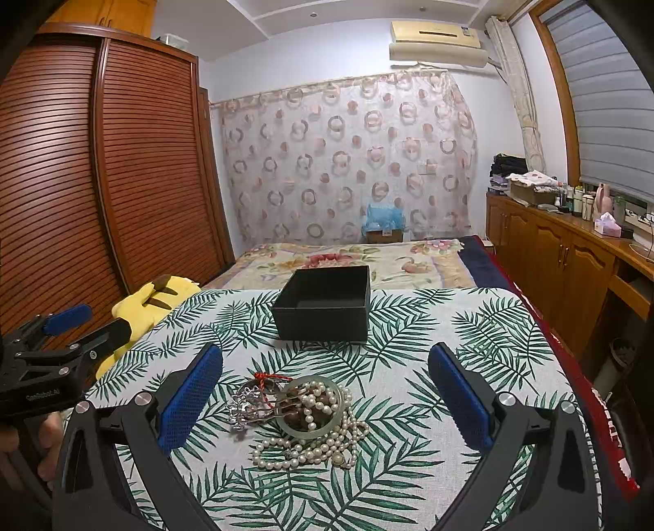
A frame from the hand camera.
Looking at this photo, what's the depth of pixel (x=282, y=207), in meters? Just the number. 2.26
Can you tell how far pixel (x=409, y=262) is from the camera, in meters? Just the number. 1.24
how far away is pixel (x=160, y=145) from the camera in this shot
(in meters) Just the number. 0.90
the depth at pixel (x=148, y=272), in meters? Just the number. 0.90
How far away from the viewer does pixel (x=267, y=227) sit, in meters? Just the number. 2.36
